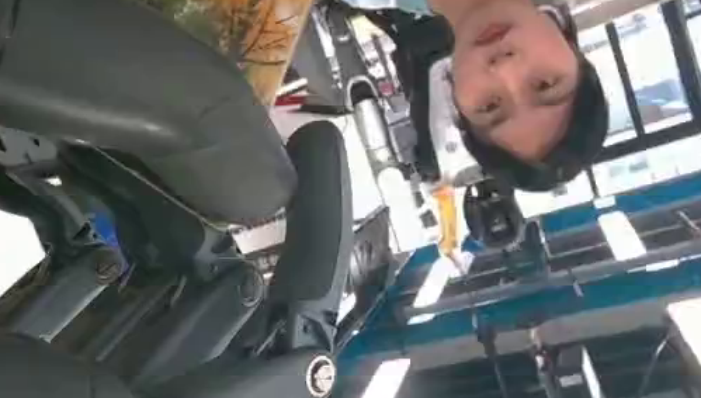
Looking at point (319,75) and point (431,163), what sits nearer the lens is point (431,163).
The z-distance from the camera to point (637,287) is 4.32 metres.
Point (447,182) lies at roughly 1.94 metres from the camera.
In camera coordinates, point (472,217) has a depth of 2.06 metres.
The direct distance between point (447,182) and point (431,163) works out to 0.07 metres.
